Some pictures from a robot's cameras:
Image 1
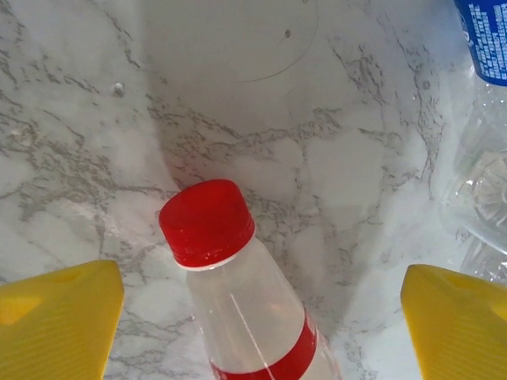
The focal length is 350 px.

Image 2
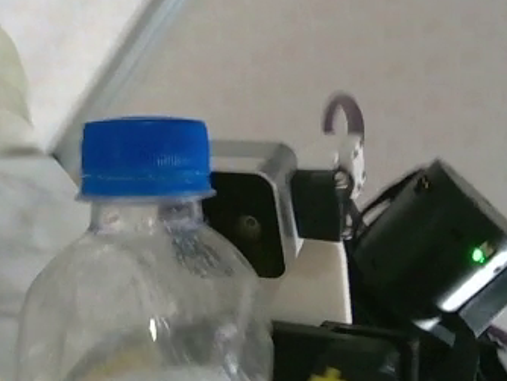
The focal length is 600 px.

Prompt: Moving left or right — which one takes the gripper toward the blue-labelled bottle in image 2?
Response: left

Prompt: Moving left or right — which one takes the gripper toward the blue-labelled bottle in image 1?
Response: right

